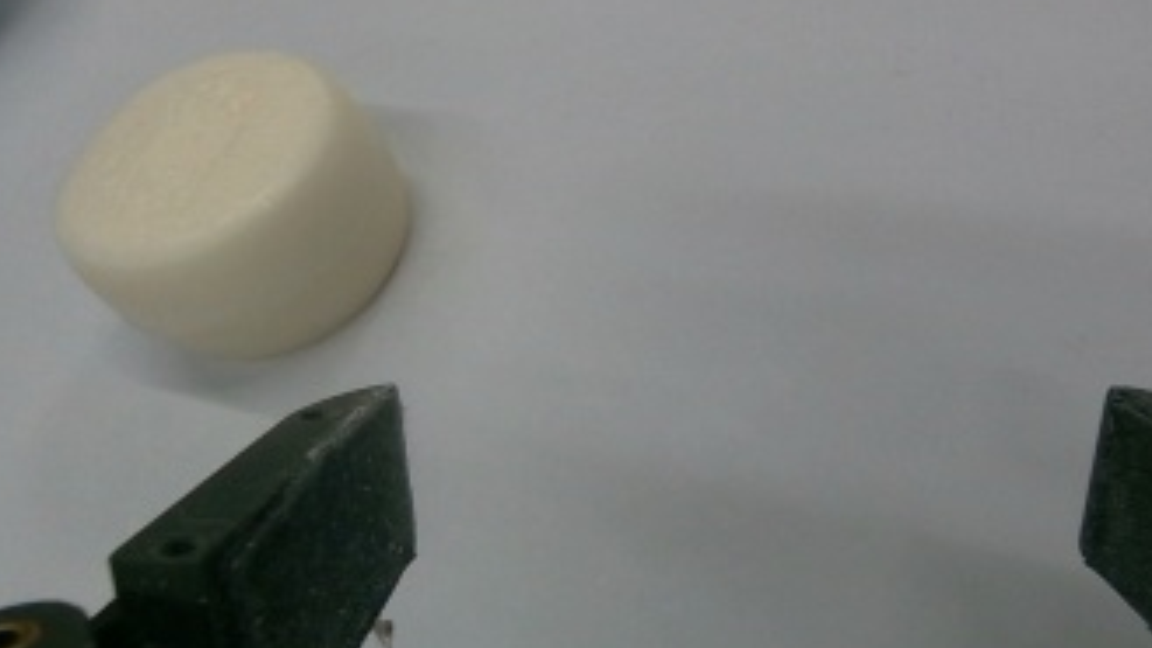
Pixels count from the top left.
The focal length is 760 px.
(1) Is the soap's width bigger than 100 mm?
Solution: no
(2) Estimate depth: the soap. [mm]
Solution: about 144 mm
